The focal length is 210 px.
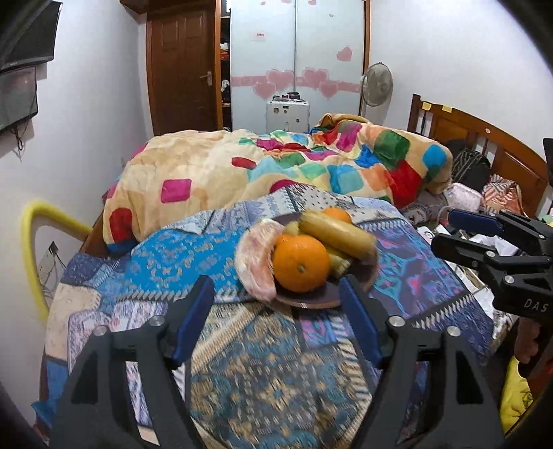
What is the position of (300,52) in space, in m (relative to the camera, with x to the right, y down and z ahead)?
(0.230, -1.636, 1.535)

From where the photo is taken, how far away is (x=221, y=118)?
1.778 meters

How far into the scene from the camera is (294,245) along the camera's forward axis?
0.234m

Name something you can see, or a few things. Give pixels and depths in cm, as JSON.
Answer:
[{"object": "patterned blue cloth", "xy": [180, 256], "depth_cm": 31.0}, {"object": "big orange", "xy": [300, 264], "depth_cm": 22.6}, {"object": "plate", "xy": [312, 302], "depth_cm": 23.0}, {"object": "peeled pomelo wedge", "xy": [256, 259], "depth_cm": 25.0}]

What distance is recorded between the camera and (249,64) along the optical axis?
5.107 feet

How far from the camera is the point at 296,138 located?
1.049 metres

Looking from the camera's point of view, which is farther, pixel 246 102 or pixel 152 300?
pixel 246 102

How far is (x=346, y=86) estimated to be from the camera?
5.889ft

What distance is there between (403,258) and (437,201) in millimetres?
592

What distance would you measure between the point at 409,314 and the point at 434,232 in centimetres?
59.4

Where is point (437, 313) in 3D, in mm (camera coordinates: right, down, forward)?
(219, 121, 210)

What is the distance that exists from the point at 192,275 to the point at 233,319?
0.316 feet

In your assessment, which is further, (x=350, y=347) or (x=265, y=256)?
(x=265, y=256)

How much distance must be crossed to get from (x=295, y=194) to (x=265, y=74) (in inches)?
69.44

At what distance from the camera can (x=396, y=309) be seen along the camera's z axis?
0.227 m

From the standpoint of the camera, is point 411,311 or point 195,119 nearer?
point 411,311

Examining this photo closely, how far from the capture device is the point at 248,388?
0.162 meters

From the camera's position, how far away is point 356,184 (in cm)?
61.5
